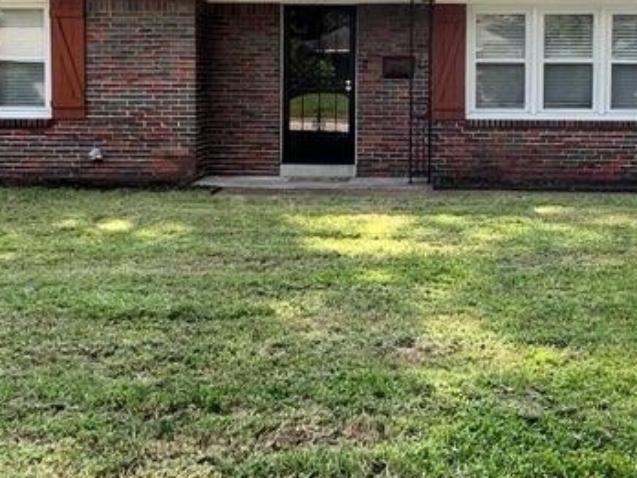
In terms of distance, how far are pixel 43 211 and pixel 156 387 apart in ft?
17.2

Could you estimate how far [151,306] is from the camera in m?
5.35

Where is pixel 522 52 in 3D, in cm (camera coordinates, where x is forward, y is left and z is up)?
(1068, -247, 226)

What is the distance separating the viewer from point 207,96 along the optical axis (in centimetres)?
1134

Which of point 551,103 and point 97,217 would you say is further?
point 551,103

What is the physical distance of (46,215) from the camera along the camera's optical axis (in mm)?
8694

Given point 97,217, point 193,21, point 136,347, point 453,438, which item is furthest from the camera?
point 193,21

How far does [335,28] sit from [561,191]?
11.5 ft

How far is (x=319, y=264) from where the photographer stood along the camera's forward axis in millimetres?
6343

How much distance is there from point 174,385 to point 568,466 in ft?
5.70

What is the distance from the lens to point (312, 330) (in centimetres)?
485

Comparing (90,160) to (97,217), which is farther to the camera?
(90,160)

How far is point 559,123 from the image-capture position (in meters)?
10.6

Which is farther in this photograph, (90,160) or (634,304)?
(90,160)

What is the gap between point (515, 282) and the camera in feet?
18.9

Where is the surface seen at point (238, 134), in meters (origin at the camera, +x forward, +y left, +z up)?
(11.58, 1.00, 1.34)

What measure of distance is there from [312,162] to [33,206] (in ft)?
12.2

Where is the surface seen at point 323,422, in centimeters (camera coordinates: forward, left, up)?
(370, -3, -71)

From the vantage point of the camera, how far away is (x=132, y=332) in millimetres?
4895

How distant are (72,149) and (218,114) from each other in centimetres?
179

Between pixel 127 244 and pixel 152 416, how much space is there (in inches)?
141

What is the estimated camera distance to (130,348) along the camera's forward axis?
4.63 m

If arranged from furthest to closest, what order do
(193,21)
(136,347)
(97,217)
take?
1. (193,21)
2. (97,217)
3. (136,347)
